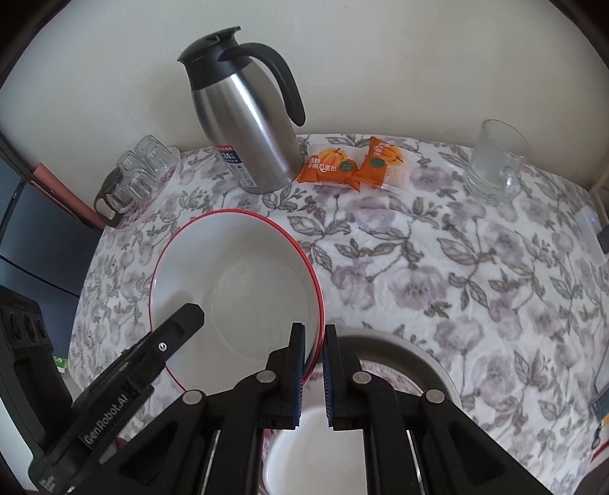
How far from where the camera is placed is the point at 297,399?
6.6cm

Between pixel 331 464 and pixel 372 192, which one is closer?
pixel 331 464

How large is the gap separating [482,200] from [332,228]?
0.245 metres

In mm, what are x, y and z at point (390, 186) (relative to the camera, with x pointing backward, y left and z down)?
(-322, -123, -90)

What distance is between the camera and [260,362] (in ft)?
0.474

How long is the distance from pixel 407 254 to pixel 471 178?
0.567ft

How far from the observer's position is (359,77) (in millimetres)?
331

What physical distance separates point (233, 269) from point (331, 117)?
39.2cm

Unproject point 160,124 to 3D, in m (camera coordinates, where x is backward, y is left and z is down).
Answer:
(-0.488, 0.380, -0.335)

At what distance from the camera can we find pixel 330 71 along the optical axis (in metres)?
0.334

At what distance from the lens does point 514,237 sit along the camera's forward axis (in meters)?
0.254

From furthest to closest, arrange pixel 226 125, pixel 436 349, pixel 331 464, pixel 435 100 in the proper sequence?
pixel 435 100, pixel 226 125, pixel 436 349, pixel 331 464

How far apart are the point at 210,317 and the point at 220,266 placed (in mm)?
39

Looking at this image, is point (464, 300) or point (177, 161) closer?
point (464, 300)

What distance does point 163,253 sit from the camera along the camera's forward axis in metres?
0.133

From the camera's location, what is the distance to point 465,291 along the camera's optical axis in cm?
25.0

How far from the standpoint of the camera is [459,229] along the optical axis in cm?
28.3

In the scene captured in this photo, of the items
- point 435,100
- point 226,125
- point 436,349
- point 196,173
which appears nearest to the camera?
point 436,349

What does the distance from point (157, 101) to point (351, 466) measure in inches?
29.89

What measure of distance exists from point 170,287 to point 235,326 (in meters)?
0.053

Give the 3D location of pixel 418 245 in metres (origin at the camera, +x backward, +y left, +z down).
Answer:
(-0.292, -0.151, -0.005)

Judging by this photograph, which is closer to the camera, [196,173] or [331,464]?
[331,464]

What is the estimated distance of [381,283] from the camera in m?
0.286
